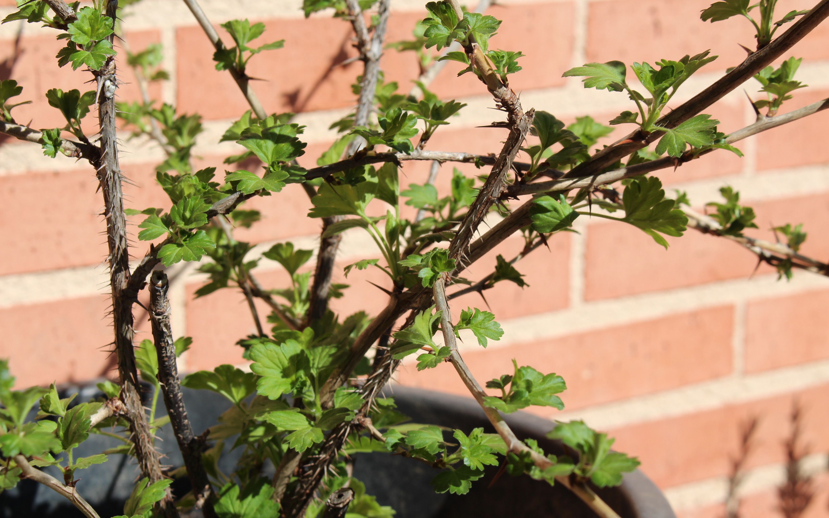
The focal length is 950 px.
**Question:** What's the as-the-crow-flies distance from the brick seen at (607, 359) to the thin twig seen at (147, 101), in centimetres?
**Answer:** 41.6

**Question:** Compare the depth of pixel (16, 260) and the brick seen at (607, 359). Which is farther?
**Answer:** brick seen at (607, 359)

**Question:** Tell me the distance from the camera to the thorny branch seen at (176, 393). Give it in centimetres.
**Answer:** 44.0

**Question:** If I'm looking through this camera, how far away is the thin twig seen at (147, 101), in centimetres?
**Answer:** 61.8

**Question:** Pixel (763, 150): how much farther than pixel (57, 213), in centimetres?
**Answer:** 15.7

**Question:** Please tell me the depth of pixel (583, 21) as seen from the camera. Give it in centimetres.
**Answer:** 70.8

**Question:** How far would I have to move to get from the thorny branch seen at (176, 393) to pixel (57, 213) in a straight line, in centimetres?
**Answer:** 24.3

